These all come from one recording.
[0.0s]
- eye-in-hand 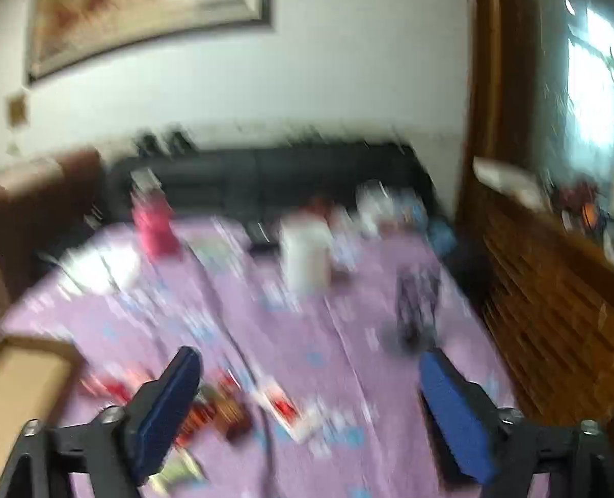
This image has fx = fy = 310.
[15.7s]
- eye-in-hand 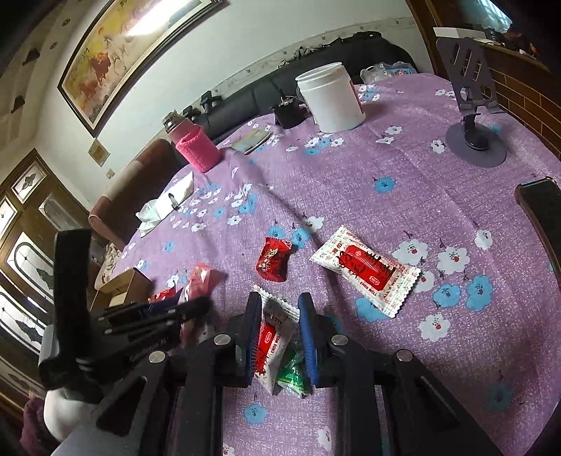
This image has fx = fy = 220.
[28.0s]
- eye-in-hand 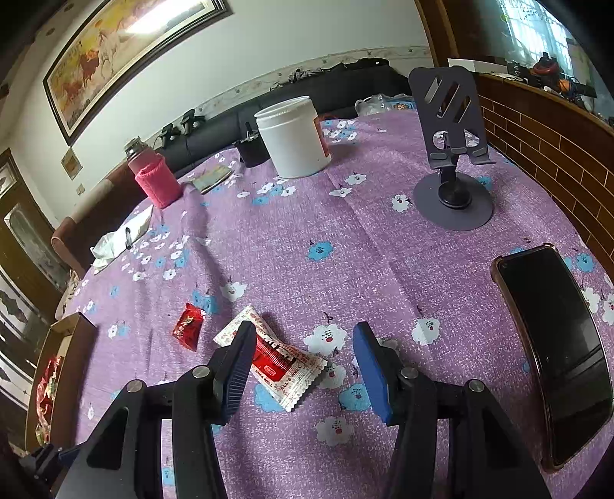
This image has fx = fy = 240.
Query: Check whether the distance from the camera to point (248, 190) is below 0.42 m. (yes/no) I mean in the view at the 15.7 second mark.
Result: Yes.
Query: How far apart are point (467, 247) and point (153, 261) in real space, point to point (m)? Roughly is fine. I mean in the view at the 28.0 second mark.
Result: Around 0.4 m.
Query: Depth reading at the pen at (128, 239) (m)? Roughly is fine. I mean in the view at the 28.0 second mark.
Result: Roughly 0.4 m from the viewpoint.
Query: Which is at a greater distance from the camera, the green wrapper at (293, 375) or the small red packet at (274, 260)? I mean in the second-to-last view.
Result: That would be the small red packet.
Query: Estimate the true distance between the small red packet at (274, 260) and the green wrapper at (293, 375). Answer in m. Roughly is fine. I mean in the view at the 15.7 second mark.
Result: About 0.1 m apart.
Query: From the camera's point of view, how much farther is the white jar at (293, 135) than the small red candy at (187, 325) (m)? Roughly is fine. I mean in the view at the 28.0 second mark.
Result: Around 0.1 m, I think.
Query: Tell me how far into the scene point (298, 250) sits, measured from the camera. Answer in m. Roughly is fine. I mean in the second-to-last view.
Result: 0.2 m, roughly.
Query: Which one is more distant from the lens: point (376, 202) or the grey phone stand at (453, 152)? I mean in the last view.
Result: Point (376, 202) sits farther back.
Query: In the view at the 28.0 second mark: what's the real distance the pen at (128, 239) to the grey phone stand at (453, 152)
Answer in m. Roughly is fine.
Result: Best guess: 0.6 m.
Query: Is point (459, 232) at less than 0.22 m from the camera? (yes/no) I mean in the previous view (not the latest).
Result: Yes.
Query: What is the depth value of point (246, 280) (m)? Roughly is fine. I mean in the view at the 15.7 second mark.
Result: About 0.2 m from the camera.
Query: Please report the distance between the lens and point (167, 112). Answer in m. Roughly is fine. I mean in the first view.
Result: That's 1.6 m.
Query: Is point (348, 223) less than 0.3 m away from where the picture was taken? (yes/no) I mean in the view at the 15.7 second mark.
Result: Yes.
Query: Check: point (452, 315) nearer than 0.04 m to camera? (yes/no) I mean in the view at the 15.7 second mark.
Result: No.
